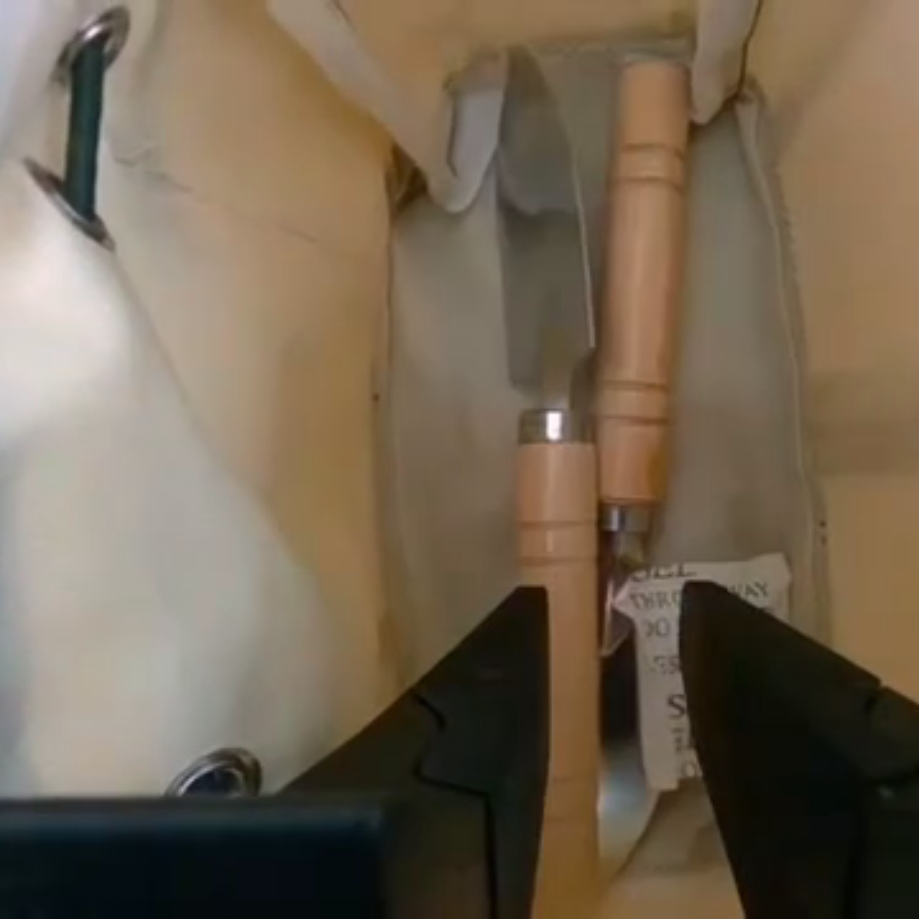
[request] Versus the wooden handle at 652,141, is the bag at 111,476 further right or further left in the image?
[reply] left
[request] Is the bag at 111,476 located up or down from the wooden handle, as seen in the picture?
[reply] down
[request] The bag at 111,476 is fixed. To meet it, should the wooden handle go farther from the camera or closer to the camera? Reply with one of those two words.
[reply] closer
